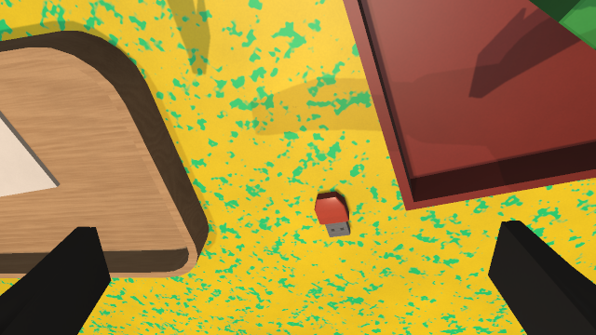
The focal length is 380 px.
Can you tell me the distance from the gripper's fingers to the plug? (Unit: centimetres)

10.4 cm

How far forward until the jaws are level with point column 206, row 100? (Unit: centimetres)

9.6 cm

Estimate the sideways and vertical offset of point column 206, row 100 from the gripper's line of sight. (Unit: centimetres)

left 4.3 cm, up 1.4 cm

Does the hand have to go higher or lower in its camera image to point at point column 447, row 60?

up

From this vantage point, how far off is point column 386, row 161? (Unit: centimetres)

18.8 cm

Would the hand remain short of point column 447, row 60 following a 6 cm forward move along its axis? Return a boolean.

true

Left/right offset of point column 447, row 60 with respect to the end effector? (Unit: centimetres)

right 5.9 cm

